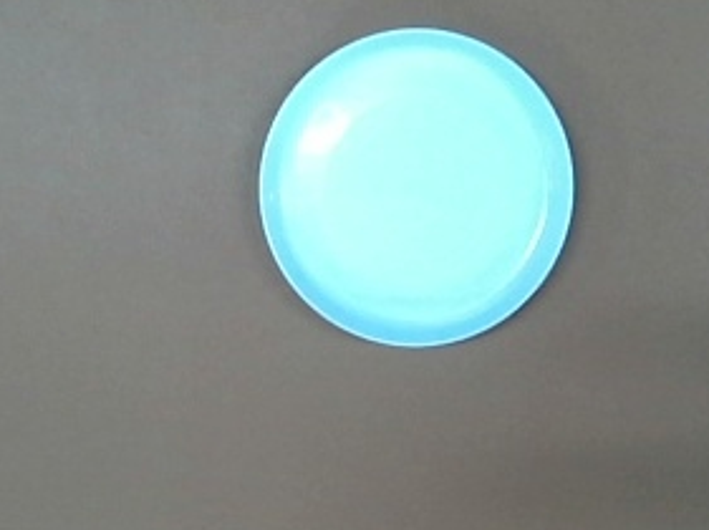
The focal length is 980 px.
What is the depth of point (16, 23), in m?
0.591
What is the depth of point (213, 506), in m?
0.636
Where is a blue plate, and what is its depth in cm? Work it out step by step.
Location: (415, 167)
Edge pixels: (416, 29), (416, 347)
Size in the image = 347 - 29 = 318 px
True size ≈ 18.6 cm
Distance from the camera = focal length × true size / size in the image = 980 × 18.6 / 318 = 57.3 cm
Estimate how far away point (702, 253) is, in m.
0.592
